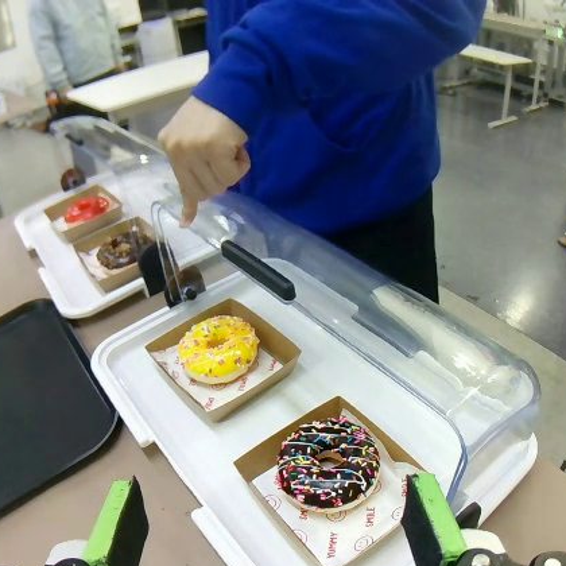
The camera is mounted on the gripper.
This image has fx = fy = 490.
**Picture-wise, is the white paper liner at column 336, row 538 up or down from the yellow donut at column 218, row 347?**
down

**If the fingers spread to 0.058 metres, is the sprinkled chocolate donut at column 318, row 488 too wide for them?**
yes

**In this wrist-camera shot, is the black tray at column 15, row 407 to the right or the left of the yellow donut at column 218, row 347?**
left

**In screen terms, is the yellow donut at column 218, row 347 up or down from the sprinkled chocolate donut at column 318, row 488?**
up

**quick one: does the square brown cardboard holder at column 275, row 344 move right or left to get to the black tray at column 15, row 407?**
left

